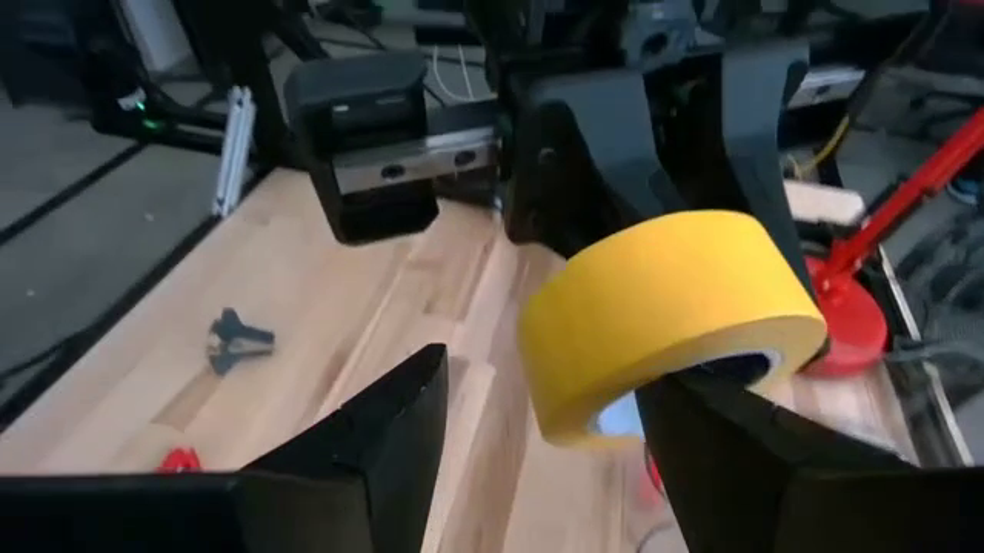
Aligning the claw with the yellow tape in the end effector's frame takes 2 cm right and 2 cm up.
